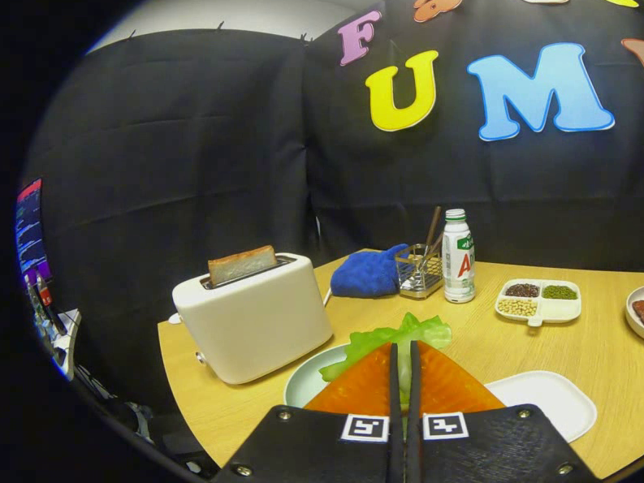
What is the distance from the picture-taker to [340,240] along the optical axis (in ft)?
3.798

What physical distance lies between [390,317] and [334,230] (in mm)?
740

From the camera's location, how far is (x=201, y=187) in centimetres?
103.3

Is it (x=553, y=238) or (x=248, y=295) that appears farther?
(x=553, y=238)

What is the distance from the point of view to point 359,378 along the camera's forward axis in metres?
0.099

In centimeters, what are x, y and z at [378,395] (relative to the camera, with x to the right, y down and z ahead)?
(1.6, 6.6, 8.3)

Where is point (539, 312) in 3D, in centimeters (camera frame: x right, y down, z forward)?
(33.4, 13.8, 30.4)

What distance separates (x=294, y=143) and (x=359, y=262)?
0.883 metres

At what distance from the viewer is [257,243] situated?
120.3cm

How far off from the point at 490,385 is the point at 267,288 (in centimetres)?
31.0

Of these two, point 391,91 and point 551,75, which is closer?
point 551,75

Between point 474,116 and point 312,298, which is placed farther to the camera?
point 474,116

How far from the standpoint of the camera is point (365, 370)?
0.348 feet

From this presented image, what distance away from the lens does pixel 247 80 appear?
1034 millimetres

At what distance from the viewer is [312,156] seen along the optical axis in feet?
3.873

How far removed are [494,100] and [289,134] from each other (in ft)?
3.118

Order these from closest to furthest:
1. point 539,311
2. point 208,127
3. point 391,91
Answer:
point 539,311
point 391,91
point 208,127

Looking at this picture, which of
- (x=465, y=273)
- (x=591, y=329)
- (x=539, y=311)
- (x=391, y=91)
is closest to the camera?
(x=591, y=329)

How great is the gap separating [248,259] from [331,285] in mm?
270

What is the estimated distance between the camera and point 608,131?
0.261 metres

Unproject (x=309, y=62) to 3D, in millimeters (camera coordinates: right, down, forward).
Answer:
(-167, -1051, 1104)

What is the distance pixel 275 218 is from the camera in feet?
4.053

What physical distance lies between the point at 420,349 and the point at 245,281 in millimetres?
264
